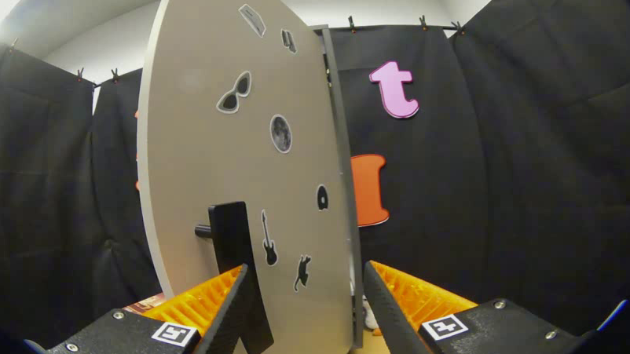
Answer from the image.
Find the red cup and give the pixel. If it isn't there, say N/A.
N/A
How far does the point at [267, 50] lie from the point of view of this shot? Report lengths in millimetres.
Around 283 millimeters
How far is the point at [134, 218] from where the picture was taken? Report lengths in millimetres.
Around 958 millimeters
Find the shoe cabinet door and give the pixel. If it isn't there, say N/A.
[236, 183]
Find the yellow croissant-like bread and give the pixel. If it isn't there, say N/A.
N/A
